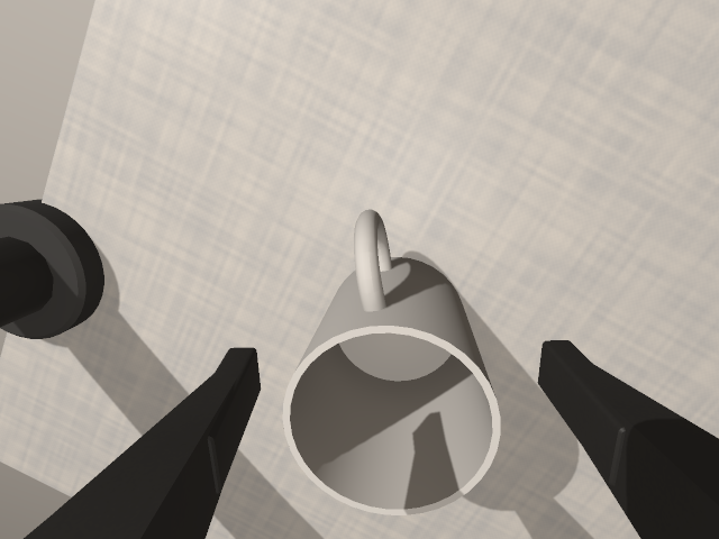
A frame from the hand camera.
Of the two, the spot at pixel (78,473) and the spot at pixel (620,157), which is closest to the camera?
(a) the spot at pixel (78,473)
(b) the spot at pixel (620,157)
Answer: b
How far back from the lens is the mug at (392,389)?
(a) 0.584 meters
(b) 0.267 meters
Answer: b
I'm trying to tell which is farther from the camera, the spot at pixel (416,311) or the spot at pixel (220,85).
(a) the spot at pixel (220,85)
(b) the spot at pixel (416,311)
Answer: a
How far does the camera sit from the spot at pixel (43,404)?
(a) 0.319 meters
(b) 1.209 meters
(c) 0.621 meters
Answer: a
